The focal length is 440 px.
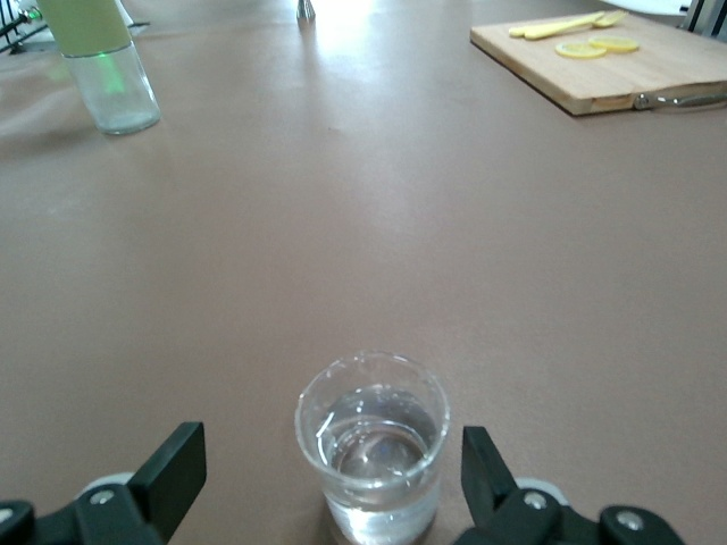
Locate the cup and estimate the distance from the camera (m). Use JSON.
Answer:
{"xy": [373, 446], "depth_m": 0.166}

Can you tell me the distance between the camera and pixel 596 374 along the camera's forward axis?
20.8cm

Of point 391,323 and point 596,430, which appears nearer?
point 596,430

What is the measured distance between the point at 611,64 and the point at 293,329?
0.48m

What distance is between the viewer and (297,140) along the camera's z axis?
44.0 centimetres

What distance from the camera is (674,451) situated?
0.18 metres

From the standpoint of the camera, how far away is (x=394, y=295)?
259 millimetres

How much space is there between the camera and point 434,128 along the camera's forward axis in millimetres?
436

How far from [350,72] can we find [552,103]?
279mm

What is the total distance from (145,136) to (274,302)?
1.103 ft

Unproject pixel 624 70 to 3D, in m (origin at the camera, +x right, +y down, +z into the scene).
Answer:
(0.279, -0.220, 0.471)

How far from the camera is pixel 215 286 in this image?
0.913 ft

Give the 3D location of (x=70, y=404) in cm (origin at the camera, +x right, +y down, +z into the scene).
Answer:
(-14.8, 6.5, 21.8)

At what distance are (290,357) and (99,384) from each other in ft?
0.33

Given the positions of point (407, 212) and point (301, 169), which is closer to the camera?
point (407, 212)

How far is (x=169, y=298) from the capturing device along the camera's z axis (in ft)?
0.90

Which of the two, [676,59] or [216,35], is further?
[216,35]

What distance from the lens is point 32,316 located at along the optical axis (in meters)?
0.27
